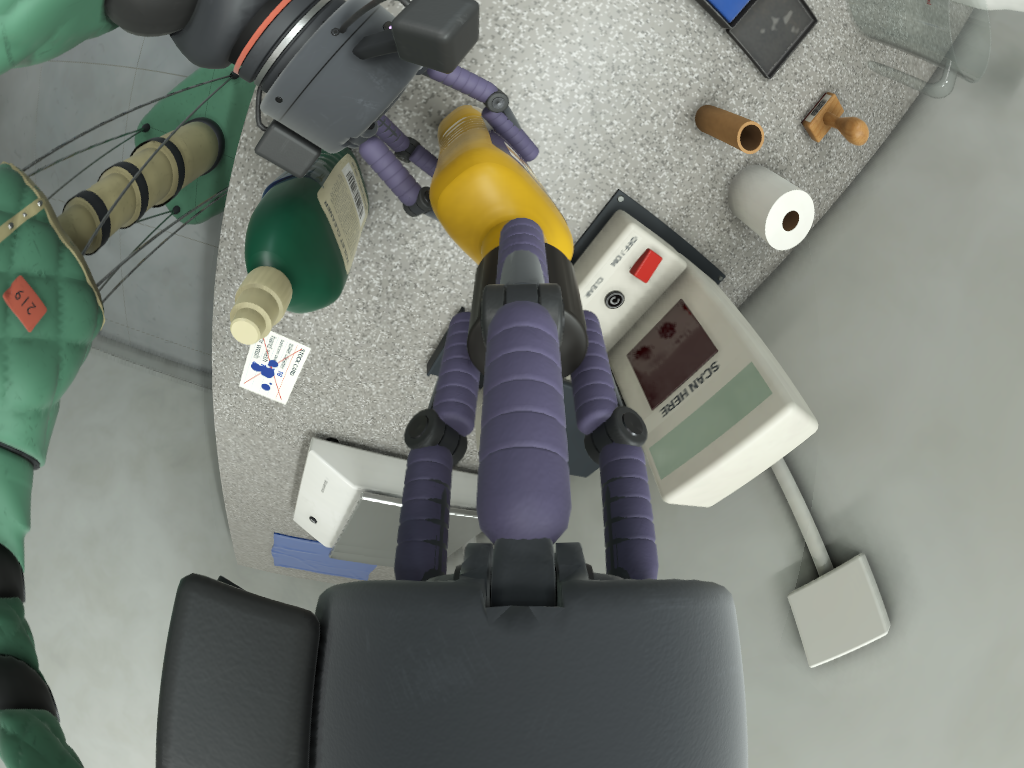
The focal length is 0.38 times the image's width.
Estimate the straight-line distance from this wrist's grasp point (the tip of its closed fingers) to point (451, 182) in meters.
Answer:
0.07

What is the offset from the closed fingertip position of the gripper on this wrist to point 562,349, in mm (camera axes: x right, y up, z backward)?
(12, -12, 11)

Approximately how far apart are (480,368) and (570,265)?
0.05 meters

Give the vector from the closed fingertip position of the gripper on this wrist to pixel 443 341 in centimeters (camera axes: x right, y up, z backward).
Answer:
(-8.4, 2.7, -32.2)

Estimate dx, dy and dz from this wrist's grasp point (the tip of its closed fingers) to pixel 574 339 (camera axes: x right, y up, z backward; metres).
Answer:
(0.015, -0.009, 0.014)

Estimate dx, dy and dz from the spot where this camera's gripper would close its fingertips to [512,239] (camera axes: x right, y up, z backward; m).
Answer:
(-0.004, 0.018, 0.026)

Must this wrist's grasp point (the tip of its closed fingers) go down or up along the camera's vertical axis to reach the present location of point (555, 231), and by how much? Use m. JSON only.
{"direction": "up", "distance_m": 0.046}

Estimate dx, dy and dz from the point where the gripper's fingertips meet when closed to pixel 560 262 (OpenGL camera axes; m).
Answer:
(0.012, 0.018, 0.006)

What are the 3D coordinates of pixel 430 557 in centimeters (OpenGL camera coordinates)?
(-2.0, -4.3, -9.0)

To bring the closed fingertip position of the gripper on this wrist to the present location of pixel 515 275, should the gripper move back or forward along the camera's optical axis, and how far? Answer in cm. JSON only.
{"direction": "back", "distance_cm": 4.5}

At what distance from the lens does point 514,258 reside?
95 mm

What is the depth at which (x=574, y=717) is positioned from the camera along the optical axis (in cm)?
3.0

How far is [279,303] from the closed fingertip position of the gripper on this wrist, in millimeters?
135

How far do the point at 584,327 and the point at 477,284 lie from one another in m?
0.04

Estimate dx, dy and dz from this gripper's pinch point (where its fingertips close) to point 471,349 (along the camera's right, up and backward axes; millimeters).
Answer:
(-16, -12, 11)

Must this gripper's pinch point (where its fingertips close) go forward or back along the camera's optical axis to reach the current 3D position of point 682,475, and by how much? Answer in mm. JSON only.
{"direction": "forward", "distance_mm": 188}

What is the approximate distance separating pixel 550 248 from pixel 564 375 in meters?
0.04

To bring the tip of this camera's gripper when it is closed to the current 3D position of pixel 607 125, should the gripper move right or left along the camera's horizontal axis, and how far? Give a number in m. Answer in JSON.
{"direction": "right", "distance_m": 0.083}

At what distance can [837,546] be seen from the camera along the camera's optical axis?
0.942 ft

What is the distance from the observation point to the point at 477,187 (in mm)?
148
